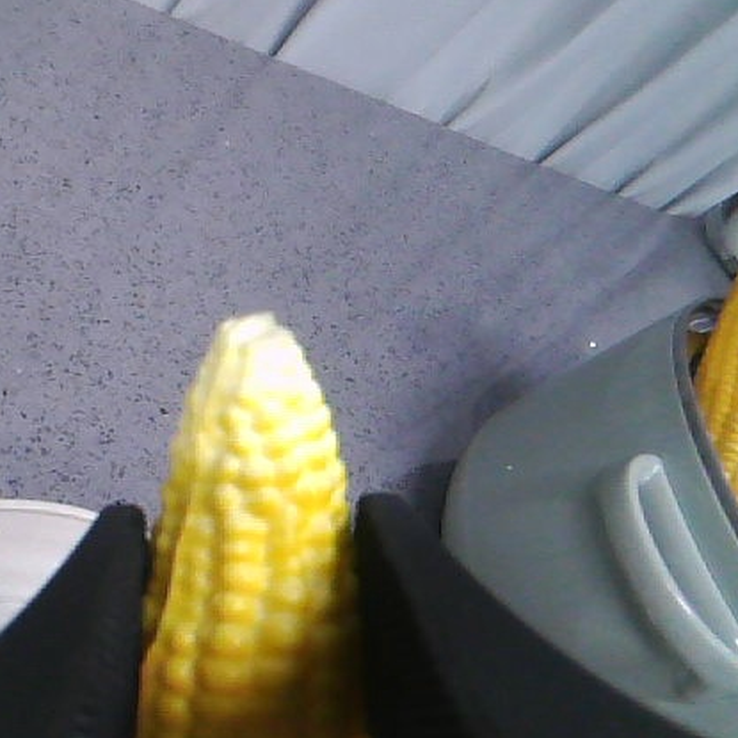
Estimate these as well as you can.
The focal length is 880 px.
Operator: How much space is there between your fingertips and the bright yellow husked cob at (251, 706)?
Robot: 2.3 centimetres
